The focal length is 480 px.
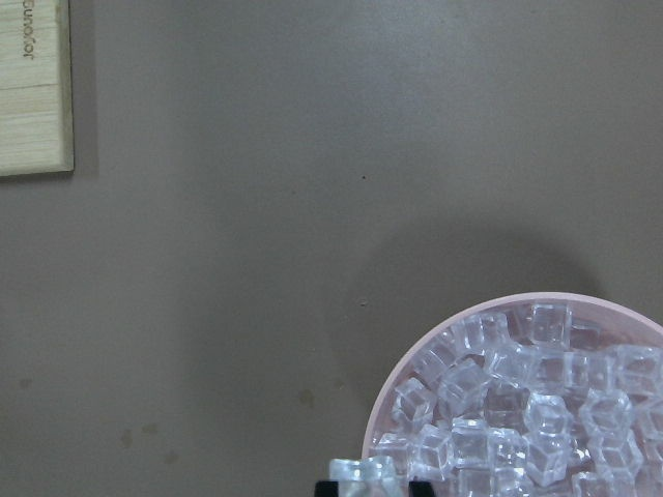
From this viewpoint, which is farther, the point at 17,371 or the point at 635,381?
the point at 17,371

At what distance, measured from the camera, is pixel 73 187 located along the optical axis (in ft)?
1.255

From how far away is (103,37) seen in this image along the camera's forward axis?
0.383 metres

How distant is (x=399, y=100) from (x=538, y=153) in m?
0.109

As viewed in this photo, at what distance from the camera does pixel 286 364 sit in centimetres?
36.4

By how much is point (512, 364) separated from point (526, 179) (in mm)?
142

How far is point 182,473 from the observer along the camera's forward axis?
1.213ft

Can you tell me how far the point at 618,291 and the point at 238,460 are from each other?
30.8cm

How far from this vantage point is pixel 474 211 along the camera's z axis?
353 mm

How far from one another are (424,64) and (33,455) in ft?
1.419

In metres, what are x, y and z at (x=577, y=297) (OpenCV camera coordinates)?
(0.131, 0.027, 0.256)

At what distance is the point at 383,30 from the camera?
36.2cm

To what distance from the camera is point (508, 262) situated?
35.1cm

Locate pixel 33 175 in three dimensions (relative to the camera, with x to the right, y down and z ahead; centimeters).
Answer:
(-24.1, -5.8, 38.6)

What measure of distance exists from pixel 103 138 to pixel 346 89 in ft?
0.645

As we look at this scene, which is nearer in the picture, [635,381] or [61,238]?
[635,381]

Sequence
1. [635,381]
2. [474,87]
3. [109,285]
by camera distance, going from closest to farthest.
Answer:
1. [635,381]
2. [474,87]
3. [109,285]

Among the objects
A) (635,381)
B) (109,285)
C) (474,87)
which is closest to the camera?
(635,381)

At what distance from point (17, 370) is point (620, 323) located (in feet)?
1.424

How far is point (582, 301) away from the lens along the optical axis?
10.09 inches

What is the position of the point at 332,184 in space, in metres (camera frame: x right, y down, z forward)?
(-0.001, -0.047, 0.363)

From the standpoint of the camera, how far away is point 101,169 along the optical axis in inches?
14.99
